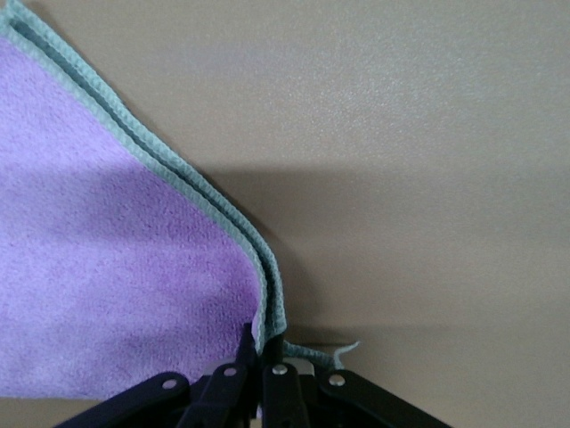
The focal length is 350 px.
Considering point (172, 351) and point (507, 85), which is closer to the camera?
point (507, 85)

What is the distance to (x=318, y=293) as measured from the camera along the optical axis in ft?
0.496

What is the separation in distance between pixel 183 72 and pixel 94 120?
4.2 cm

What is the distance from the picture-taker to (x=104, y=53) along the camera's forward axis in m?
0.135

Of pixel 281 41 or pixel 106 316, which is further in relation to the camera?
pixel 106 316

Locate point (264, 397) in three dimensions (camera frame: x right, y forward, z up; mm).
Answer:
(-7, 98, -52)

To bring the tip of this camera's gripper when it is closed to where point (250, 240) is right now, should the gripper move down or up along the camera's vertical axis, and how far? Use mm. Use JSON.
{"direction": "up", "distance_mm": 49}

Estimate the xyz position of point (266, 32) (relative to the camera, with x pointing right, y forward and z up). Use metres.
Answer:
(-0.008, 0.131, 0.070)

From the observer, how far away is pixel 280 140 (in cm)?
13.9

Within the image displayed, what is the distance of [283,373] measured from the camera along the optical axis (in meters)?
0.115

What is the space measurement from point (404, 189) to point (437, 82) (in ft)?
0.141

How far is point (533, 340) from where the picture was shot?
0.152 meters

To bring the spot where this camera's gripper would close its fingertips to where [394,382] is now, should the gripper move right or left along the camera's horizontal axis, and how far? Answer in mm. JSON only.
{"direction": "right", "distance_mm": 61}

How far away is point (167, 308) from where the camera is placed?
15.5 cm

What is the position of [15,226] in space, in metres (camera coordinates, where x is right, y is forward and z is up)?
(-0.120, 0.151, -0.005)

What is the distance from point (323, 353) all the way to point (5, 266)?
5.86 inches

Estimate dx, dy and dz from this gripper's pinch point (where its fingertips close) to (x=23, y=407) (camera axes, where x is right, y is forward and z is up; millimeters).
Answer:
(-119, 5, -35)

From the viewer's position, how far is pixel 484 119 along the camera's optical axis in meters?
0.134

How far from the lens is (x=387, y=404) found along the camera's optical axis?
9.7cm

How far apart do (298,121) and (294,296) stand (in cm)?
7.4

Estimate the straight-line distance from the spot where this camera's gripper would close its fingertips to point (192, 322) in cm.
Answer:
3.5

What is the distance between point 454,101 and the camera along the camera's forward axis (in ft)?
0.437

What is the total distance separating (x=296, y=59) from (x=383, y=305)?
0.109 metres

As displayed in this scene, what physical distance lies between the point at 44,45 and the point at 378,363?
0.636 feet

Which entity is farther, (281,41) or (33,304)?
(33,304)
